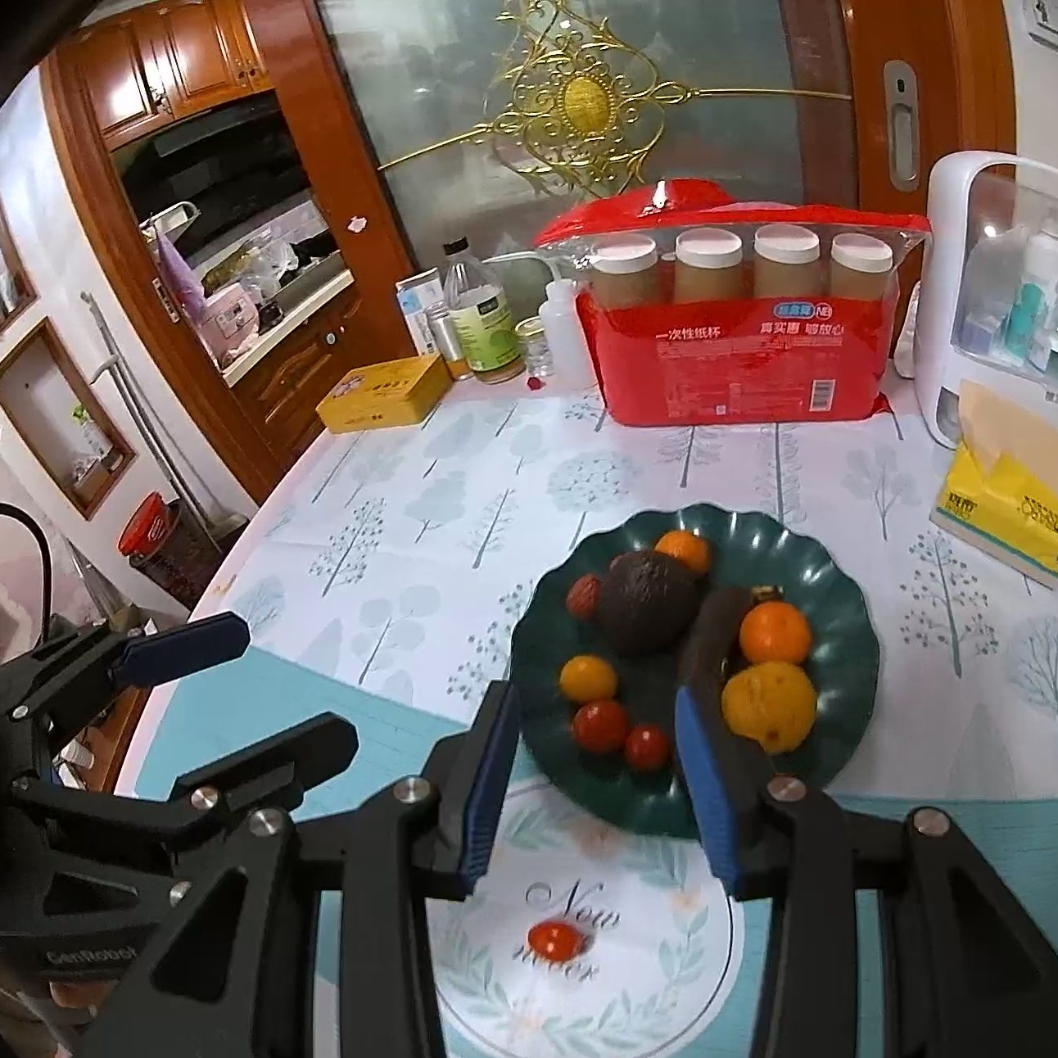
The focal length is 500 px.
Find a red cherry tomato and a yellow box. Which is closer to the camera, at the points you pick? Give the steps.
Red cherry tomato: at (601, 725), depth: about 28.1 cm
Yellow box: at (387, 393), depth: about 56.7 cm
Compare the depths: 28.1 < 56.7
Closer to the camera: red cherry tomato
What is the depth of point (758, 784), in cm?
8.1
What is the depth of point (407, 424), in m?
0.590
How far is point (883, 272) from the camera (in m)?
0.304
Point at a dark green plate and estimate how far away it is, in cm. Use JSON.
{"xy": [756, 552], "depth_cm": 35.1}
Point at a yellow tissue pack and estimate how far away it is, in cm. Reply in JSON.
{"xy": [1010, 497], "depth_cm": 28.1}
